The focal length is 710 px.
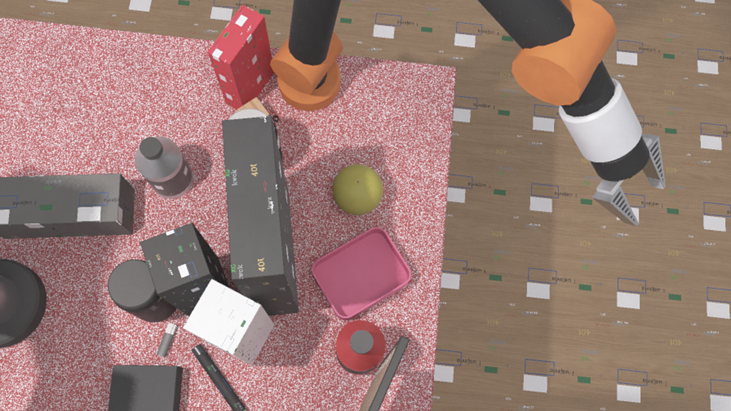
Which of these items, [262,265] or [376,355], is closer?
[262,265]

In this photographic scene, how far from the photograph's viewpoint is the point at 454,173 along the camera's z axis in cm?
178.9

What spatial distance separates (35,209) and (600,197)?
77.7 cm

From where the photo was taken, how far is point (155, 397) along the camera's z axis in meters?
0.988

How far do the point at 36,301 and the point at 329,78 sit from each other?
1.820ft

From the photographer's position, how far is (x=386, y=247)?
1.100 m

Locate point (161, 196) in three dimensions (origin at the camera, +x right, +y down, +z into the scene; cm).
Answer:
(-32.0, -1.3, 111.4)

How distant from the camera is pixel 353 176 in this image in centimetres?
106.0

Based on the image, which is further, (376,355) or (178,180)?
(178,180)

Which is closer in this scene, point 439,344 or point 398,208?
point 398,208

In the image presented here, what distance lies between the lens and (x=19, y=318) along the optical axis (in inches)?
40.07

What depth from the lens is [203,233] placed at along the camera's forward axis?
43.28 inches

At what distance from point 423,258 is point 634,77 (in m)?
1.091

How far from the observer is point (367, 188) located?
1.056 metres

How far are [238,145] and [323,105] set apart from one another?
13.79 inches

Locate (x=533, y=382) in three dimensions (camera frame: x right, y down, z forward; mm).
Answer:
(390, 412, 1645)

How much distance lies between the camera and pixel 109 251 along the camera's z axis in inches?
42.75
